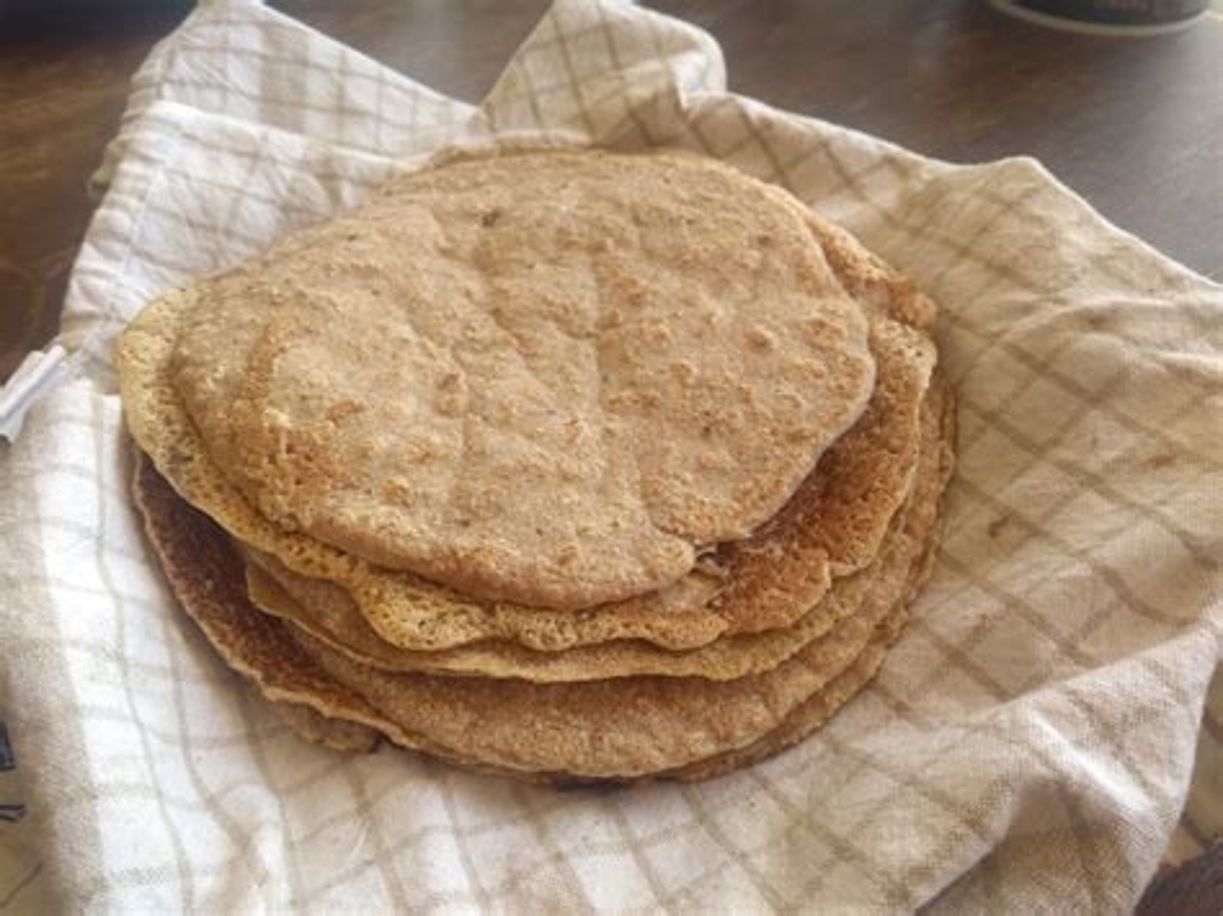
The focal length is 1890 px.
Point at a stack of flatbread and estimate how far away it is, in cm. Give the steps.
Position in the image: (550, 468)
Edge pixels: (140, 460), (945, 468)
Size in pixels = sqrt((945 - 140)^2 + (468 - 460)^2) = 805 px
Physical size ≈ 22.5 cm
Distance from the camera = focal length * physical size / size in pixels = 1890 * 22.5 / 805 = 52.8 cm
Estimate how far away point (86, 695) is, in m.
0.474
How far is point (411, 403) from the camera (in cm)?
53.0
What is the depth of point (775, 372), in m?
0.545
